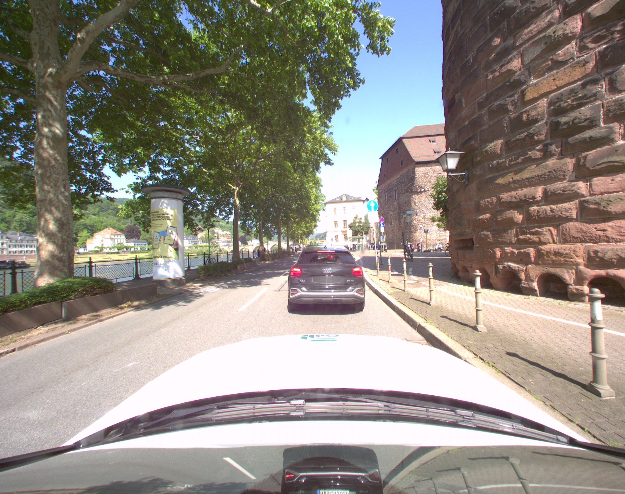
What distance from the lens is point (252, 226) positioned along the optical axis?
38.5 m

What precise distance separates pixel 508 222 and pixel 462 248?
1930mm

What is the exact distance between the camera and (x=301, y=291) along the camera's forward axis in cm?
499

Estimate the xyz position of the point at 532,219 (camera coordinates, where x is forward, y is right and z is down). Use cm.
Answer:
(502, 462, -56)

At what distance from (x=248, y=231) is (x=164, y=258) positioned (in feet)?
100

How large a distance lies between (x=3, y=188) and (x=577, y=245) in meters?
20.8

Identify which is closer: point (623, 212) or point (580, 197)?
point (623, 212)

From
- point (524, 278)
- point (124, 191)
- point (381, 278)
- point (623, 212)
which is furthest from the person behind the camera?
point (124, 191)

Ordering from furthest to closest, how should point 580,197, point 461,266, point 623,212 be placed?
1. point 461,266
2. point 580,197
3. point 623,212

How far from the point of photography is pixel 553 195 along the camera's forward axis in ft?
15.4

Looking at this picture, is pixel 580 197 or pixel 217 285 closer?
pixel 580 197

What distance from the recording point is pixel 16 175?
1050 cm

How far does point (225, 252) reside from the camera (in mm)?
24464

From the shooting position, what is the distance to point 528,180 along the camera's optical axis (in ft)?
16.7

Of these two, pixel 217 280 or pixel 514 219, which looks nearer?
pixel 514 219

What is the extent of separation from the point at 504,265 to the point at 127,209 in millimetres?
23771

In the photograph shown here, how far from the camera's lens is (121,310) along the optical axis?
6.43 metres

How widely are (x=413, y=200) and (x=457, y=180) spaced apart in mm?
35289

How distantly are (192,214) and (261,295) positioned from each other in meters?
17.3

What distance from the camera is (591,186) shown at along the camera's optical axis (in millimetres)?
4314

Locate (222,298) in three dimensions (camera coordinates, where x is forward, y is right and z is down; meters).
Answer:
(7.31, -2.95, 1.65)

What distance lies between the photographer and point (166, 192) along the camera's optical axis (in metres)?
9.94

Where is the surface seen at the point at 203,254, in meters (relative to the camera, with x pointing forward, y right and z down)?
(20.13, -9.76, 0.75)
